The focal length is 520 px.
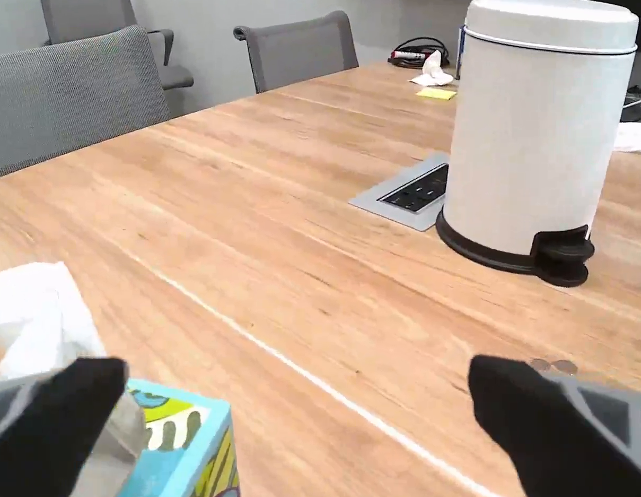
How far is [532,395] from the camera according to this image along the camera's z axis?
89mm

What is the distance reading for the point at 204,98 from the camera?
2450mm

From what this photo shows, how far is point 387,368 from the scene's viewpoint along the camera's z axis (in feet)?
1.416

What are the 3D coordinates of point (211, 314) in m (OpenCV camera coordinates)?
(-0.102, 0.063, 0.487)

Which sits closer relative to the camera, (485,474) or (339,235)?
(485,474)

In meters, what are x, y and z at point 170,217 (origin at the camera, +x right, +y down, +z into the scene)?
(-0.190, -0.039, 0.649)

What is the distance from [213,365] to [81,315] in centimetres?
25.0

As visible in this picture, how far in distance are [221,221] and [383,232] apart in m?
0.202

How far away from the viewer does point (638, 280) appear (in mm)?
545

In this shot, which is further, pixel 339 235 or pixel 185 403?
pixel 339 235

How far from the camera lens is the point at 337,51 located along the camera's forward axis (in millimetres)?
1472

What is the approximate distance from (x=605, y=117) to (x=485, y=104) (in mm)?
114

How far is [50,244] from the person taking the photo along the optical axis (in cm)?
59.0

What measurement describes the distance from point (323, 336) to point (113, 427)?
0.274 metres

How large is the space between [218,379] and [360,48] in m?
1.574

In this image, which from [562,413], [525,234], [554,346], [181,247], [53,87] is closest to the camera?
[562,413]

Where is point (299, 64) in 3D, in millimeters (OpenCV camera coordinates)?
(-53, -492, 1356)

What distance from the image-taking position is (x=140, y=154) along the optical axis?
84.4cm

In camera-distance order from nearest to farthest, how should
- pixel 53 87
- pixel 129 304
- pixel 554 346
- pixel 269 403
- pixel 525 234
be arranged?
pixel 269 403 → pixel 554 346 → pixel 129 304 → pixel 525 234 → pixel 53 87

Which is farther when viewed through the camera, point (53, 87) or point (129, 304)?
point (53, 87)

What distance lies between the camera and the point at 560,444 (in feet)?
0.267

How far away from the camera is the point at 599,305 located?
50.9cm
